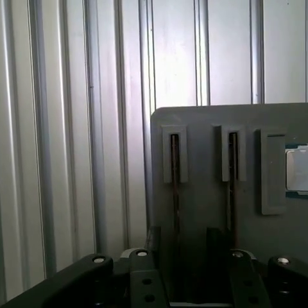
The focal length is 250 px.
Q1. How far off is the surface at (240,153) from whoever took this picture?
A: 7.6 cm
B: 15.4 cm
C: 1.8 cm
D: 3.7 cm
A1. B: 15.4 cm

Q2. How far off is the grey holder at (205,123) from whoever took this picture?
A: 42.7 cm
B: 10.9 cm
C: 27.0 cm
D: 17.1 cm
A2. D: 17.1 cm

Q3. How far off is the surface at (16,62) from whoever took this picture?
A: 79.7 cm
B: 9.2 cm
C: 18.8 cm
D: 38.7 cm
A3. C: 18.8 cm

